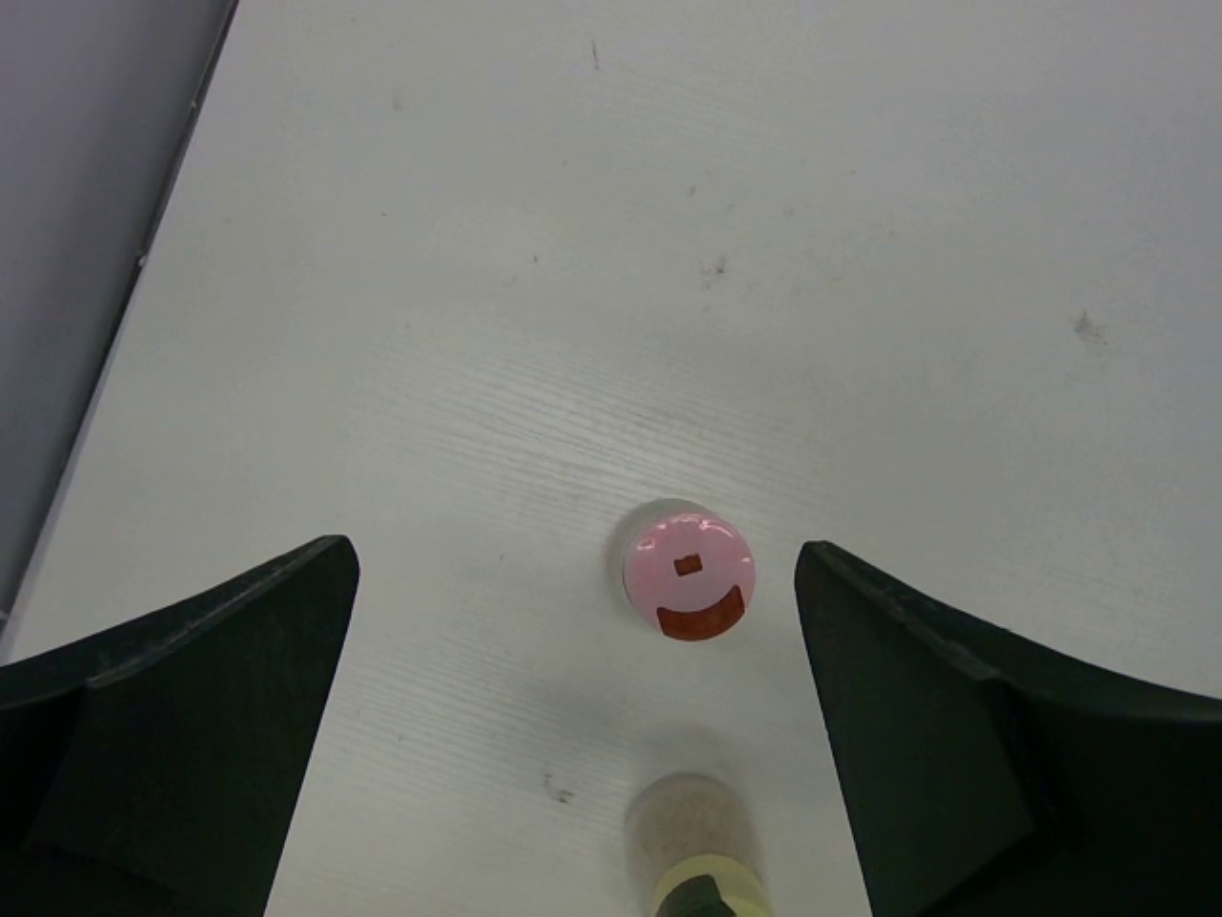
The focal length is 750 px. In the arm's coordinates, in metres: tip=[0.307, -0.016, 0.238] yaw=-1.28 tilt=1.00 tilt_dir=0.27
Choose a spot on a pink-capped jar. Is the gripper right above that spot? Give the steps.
Pink-capped jar: at (688, 570)
Spot straight below the gripper: (579, 558)
Error right in the picture ≈ 0.039 m
Error up in the picture ≈ -0.004 m
Picture right, in the arm's axes = (cos(yaw), sin(yaw)) = (cos(-1.28), sin(-1.28)) = (0.287, -0.958)
Picture up, in the arm's axes = (-sin(yaw), cos(yaw)) = (0.958, 0.287)
Move = error right · picture right + error up · picture up = 0.039 · (0.287, -0.958) + (-0.004) · (0.958, 0.287) = (0.007, -0.039) m
Goal = tip + move = (0.307, -0.016) + (0.007, -0.039) = (0.314, -0.055) m
Distance to move = √(0.007² + (-0.039)²) = 0.040 m
Lined up (within 0.02 m)? 0.040 ≥ 0.02, so no
